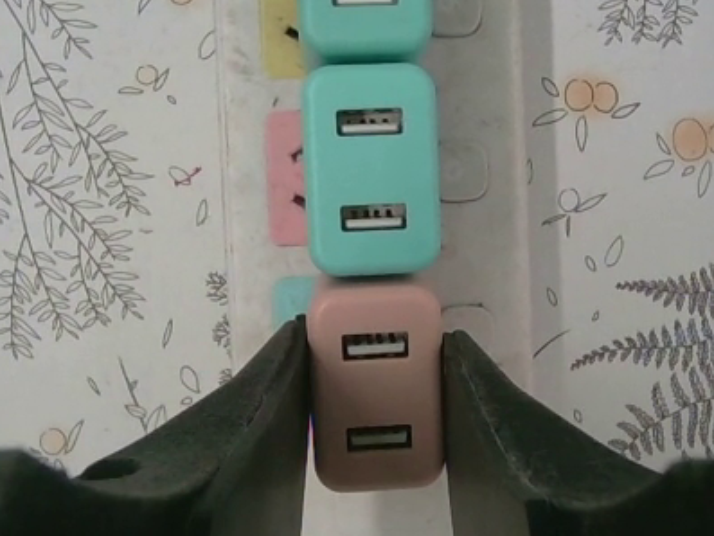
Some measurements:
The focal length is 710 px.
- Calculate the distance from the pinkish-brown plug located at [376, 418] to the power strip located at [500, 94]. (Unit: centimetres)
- 9.0 centimetres
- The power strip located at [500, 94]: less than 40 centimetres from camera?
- yes
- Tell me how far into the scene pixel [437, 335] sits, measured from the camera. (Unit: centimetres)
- 13.5 centimetres
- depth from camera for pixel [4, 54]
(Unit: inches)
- 8.0 inches
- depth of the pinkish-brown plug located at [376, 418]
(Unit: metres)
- 0.135 metres
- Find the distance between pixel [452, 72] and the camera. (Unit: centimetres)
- 17.7 centimetres
